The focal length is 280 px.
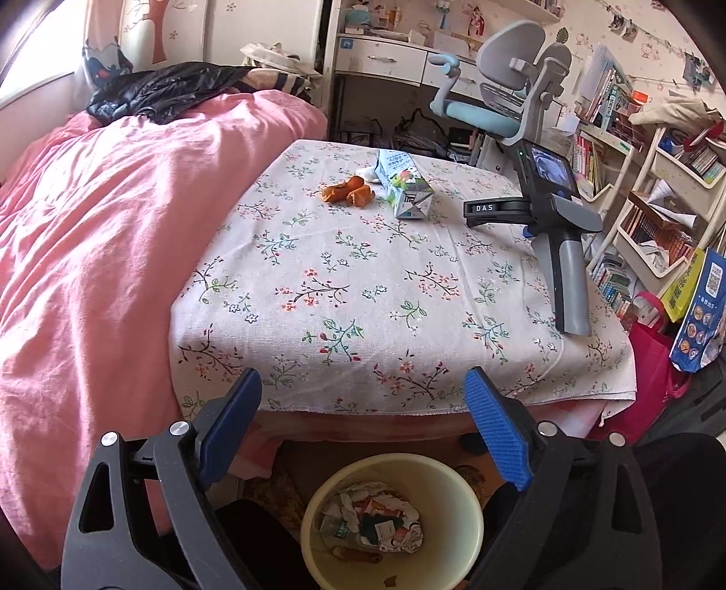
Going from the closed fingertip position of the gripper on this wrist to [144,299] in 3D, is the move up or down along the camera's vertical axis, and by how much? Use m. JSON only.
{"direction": "up", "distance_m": 0.032}

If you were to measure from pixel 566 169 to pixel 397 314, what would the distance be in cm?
27.3

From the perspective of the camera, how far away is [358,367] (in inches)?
7.62

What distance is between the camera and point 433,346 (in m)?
0.20

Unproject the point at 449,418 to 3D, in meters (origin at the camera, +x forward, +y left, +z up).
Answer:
(0.305, -0.108, -0.149)

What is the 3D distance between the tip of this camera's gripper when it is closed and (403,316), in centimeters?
9.7

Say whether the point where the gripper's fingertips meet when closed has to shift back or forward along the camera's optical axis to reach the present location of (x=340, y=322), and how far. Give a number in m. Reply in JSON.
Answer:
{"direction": "forward", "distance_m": 0.074}

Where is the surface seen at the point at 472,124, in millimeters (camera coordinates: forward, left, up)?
(781, -383, 592)

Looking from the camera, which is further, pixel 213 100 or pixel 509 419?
pixel 213 100

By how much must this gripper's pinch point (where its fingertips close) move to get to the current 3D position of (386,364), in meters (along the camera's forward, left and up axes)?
(0.064, -0.018, -0.014)

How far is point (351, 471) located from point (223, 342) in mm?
210

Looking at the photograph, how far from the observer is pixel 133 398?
0.462ft

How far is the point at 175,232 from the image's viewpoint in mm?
220

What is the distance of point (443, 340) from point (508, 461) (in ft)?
0.47

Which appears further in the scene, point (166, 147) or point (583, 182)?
point (583, 182)

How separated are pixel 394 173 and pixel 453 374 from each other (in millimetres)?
265

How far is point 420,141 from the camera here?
4.877 feet

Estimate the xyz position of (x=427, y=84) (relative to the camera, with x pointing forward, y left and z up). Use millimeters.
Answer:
(1022, -315, 998)

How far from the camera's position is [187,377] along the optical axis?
0.603 ft

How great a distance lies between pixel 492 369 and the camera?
0.667 feet

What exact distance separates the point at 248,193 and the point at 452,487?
45.8cm

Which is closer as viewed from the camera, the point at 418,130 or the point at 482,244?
the point at 482,244

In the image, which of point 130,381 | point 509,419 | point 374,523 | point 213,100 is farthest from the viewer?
point 213,100

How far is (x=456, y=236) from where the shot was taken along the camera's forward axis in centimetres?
32.8

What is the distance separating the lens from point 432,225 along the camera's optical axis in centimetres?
33.8

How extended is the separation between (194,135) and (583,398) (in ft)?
2.31

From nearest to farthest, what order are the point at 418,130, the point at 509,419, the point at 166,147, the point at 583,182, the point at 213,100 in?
the point at 509,419, the point at 166,147, the point at 213,100, the point at 583,182, the point at 418,130
